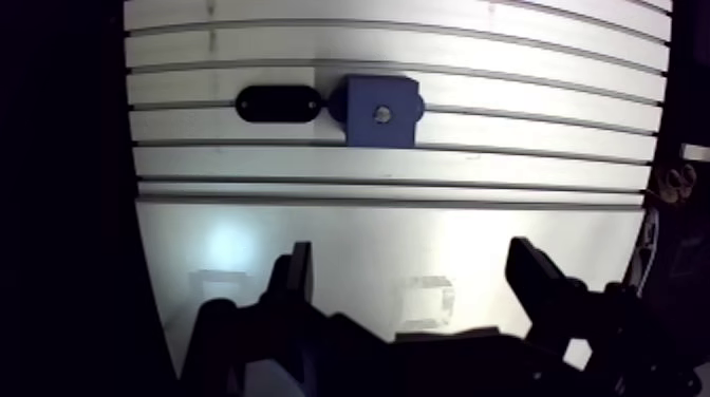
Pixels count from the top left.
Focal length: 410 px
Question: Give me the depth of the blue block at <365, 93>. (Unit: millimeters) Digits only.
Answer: 414

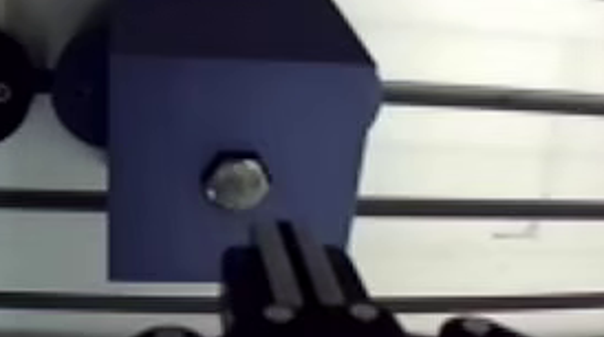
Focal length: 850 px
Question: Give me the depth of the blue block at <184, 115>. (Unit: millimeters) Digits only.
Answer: 233

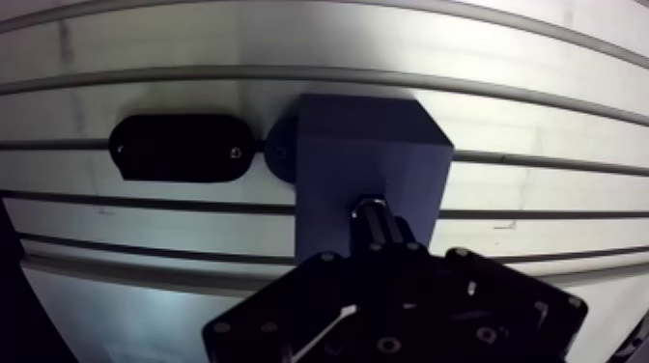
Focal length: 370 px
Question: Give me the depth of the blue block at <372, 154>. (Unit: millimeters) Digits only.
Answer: 169

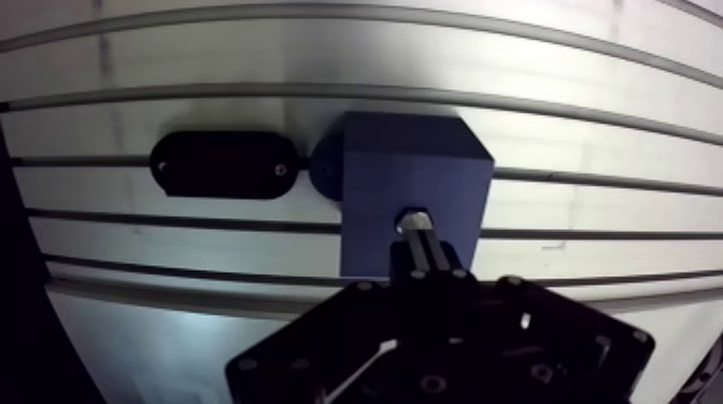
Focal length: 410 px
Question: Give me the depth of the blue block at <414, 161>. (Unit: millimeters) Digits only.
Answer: 195

